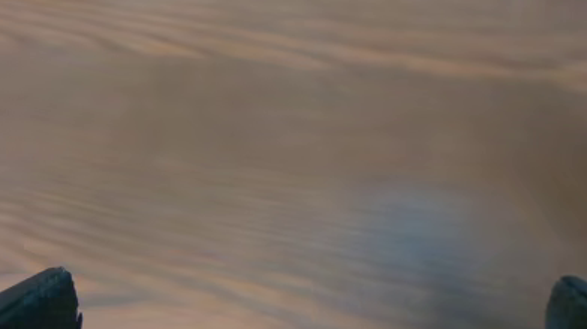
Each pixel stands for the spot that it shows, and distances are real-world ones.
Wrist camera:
distance from the point at (172, 174) to the point at (298, 54) is roughly 125 millimeters
Seen from the camera, the point at (538, 65) lies at a depth of 315 millimeters.
From the viewpoint of this photo, the point at (81, 296) is 277 millimeters away.
The camera is separated from the point at (38, 253) by 296 millimeters.
Relative to the camera, the point at (298, 54) sits at a depth of 352 millimeters.
